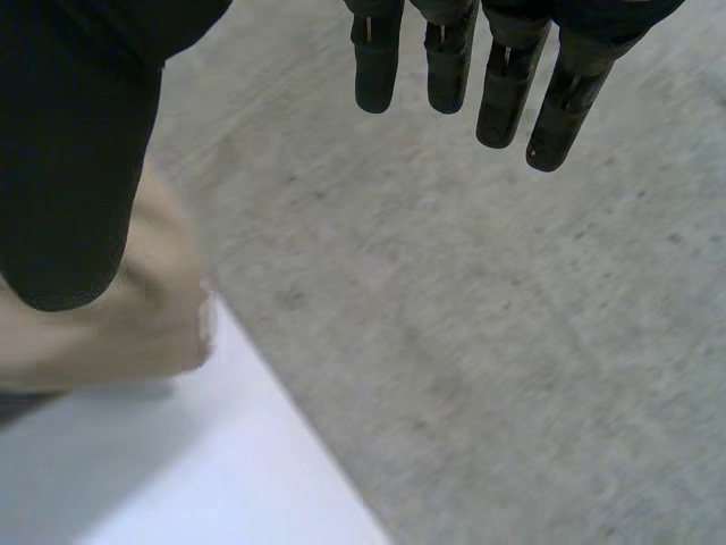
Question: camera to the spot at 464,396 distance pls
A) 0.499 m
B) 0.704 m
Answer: A

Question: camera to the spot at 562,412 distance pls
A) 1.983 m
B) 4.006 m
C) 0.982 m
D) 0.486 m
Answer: D

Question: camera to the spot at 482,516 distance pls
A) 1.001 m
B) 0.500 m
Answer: B

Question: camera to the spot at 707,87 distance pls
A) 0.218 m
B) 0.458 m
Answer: B

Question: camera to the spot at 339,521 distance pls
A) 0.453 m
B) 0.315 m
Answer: A

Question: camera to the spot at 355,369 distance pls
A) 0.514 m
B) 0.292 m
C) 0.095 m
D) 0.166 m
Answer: A

